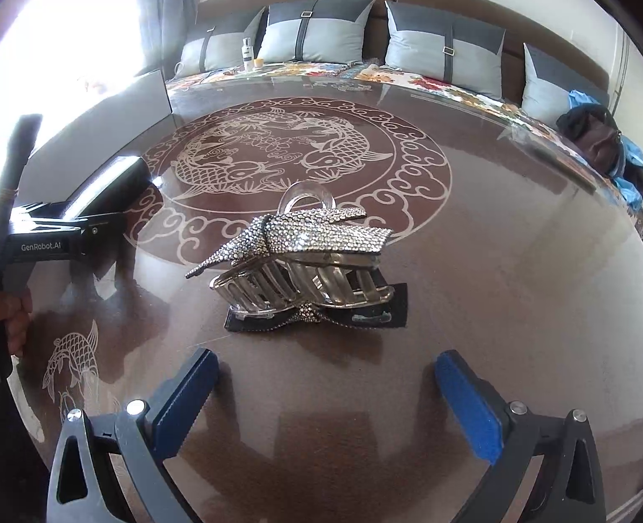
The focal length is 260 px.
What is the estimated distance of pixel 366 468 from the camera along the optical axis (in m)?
0.081

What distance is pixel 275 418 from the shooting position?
0.313 feet

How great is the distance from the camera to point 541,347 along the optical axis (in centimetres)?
10.7

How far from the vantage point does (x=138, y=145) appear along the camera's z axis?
0.293m

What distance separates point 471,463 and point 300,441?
8.1cm

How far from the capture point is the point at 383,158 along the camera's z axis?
22.1 cm

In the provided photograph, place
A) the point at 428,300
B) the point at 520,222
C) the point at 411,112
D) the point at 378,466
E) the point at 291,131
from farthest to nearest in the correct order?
the point at 411,112, the point at 291,131, the point at 520,222, the point at 428,300, the point at 378,466

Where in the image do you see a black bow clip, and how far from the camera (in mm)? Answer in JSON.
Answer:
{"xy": [317, 316], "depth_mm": 117}

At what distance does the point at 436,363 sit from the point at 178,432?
112 mm

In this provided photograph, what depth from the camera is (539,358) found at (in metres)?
0.103

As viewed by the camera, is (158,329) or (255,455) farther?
(158,329)

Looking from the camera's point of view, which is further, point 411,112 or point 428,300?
point 411,112

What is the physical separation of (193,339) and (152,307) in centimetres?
3.9

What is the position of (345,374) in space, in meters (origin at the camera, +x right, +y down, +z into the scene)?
(0.011, 0.051, 0.108)

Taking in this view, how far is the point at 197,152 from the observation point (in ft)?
0.802

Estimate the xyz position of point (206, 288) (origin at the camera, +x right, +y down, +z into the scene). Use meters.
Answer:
(-0.066, 0.015, 0.137)

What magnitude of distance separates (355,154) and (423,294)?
150 mm

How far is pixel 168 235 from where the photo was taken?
0.542ft
